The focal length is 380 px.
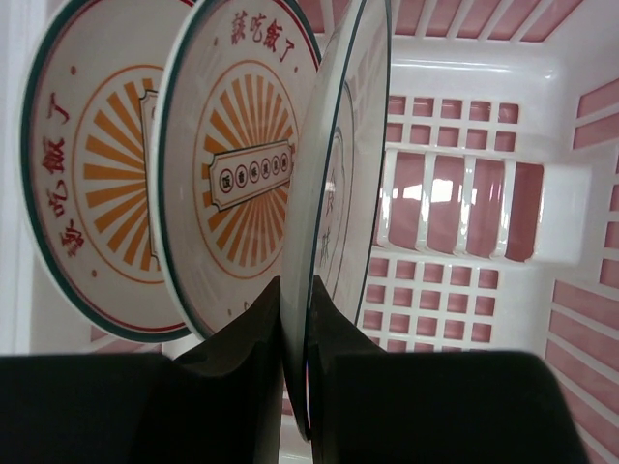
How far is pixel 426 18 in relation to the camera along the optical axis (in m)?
0.230

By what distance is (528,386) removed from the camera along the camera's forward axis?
0.033m

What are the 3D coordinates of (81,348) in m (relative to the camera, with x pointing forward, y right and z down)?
(0.203, -0.123, 0.061)

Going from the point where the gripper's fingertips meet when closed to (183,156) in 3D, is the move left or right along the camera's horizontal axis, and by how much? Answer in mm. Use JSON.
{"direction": "left", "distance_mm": 42}

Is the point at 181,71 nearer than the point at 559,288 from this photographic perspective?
Yes

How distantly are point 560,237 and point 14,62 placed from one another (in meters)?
0.293

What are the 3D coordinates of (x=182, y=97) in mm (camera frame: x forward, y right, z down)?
(129, -44, -47)

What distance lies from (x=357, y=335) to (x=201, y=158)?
105 millimetres

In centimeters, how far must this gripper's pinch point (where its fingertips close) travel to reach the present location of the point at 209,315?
4.0

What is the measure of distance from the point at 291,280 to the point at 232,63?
0.114 metres

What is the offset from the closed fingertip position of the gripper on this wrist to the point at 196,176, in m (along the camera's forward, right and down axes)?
(0.006, -0.041, -0.043)

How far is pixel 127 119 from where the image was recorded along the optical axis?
0.175 meters

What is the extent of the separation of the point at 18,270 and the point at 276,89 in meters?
0.153

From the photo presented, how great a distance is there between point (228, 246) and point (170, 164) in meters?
0.064

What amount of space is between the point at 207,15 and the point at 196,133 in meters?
0.042

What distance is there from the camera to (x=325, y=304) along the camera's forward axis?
0.365ft

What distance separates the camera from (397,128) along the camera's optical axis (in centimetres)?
27.7

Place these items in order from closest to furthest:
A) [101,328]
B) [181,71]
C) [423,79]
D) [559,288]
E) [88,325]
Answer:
1. [181,71]
2. [101,328]
3. [88,325]
4. [559,288]
5. [423,79]

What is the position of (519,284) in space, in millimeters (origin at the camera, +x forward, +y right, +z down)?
(270, 148, 36)

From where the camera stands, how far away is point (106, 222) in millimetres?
168

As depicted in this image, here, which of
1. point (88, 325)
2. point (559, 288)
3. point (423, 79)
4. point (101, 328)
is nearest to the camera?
point (101, 328)

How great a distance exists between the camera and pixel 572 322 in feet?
0.746

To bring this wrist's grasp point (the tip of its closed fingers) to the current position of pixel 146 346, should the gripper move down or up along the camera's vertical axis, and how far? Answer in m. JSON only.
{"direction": "down", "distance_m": 0.057}

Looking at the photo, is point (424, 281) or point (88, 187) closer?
point (88, 187)

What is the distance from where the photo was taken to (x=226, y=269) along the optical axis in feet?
0.600

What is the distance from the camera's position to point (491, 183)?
268 mm

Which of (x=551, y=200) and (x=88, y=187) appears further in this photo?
(x=551, y=200)
